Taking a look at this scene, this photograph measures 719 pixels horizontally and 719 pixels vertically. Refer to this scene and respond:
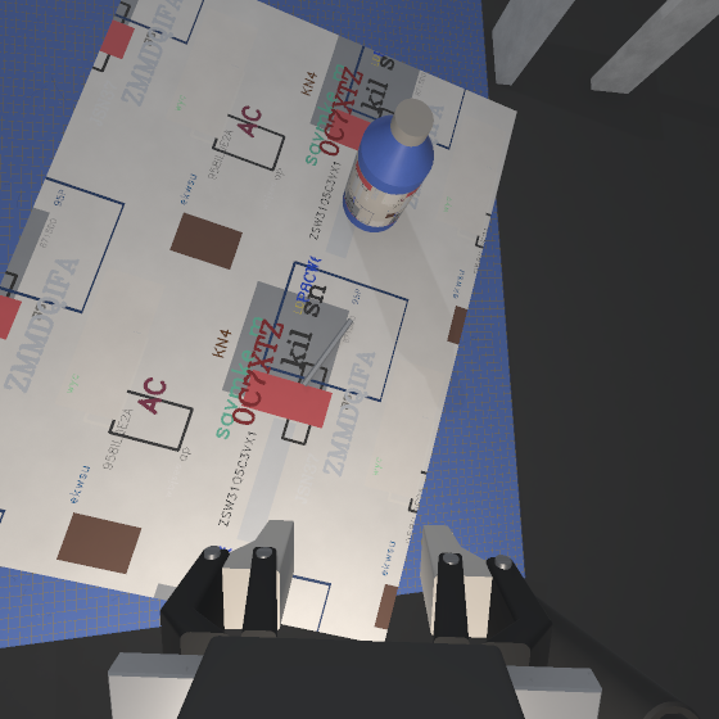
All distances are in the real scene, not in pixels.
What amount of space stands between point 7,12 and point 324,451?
1.683 ft

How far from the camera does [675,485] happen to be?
147.3 cm

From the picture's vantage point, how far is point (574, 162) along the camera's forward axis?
5.003 feet

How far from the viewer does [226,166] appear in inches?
17.44

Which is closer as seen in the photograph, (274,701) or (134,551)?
(274,701)

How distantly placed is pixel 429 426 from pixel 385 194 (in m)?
0.23

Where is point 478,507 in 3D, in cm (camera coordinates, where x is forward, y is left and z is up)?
(45.8, -12.3, -15.3)

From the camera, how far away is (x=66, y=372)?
39.6cm

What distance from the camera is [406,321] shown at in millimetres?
463

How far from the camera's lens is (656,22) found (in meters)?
1.30

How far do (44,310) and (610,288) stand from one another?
159.4 cm

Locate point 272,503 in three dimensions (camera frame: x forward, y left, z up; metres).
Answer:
(0.419, 0.082, -0.136)

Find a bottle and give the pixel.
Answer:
[389, 166]

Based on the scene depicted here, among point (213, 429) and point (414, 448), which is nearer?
point (213, 429)

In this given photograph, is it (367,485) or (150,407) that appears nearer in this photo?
(150,407)

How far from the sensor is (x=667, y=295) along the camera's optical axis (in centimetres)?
154.3

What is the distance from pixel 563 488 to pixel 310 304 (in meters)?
1.26

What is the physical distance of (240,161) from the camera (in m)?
0.45
